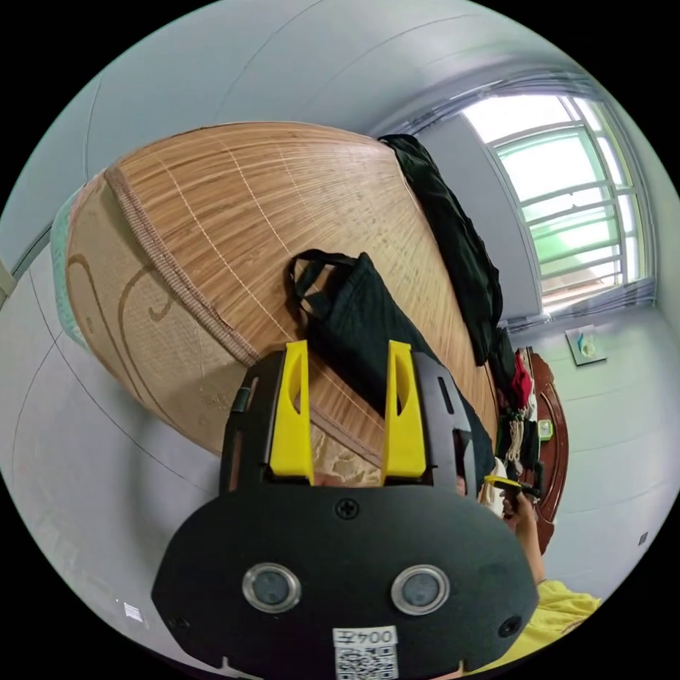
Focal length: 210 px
Prompt: I want to know how far the surface at (x=317, y=305) is from the surface at (x=208, y=403). No need to be exact.
Response: 0.17 metres

Prompt: In this picture, how far from the camera is the surface at (x=208, y=403)? No need to be exact.
Response: 0.20 metres

Prompt: From the camera, how far is the surface at (x=351, y=404)? No need to be exact.
Response: 0.28 metres

Prompt: closer to camera: the surface at (x=363, y=478) or the surface at (x=429, y=199)?
Response: the surface at (x=363, y=478)

Prompt: Is the surface at (x=332, y=439) less than 0.2 metres out from the lens? True or false?
Response: false

Prompt: What's the camera's distance to the surface at (x=317, y=305)? No need to be exact.
Response: 0.25 metres

Prompt: How far away does the surface at (x=420, y=318) sit from the point where this was shot? No need to be exact.
Response: 0.53 metres

Prompt: Not the pixel distance, the real one: how far is the surface at (x=420, y=318) from the surface at (x=429, y=199)? No need to be exact.
Response: 0.70 metres

